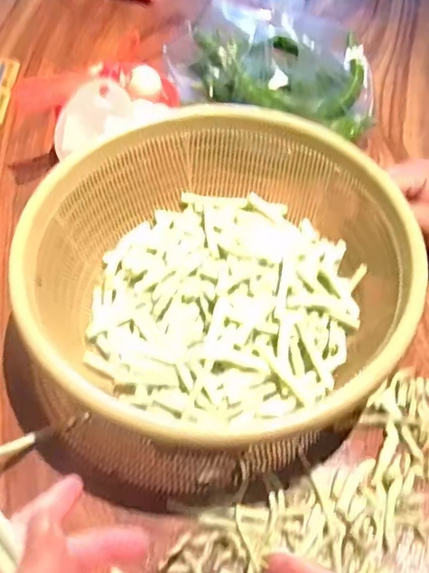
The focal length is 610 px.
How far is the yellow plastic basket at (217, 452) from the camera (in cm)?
52.6
